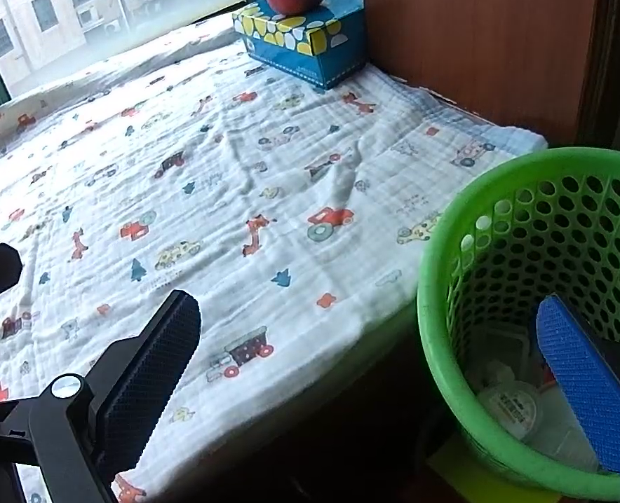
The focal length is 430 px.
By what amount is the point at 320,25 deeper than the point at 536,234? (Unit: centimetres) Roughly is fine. 13 cm
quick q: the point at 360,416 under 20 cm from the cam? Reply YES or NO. NO
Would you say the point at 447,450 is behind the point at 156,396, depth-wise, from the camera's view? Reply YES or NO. YES
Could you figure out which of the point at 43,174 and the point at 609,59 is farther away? The point at 43,174
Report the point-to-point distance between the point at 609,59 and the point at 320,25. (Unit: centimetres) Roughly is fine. 34 cm
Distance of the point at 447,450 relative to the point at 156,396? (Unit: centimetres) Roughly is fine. 39 cm
